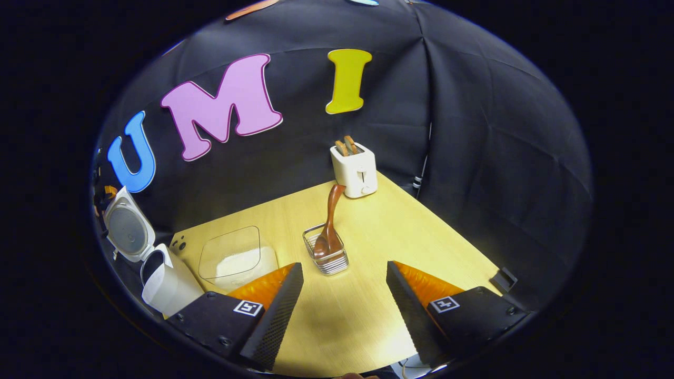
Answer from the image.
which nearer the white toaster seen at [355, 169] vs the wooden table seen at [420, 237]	the wooden table
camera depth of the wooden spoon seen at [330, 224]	352 millimeters
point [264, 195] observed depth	652 millimeters
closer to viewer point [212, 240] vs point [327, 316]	point [327, 316]
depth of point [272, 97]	399 millimeters
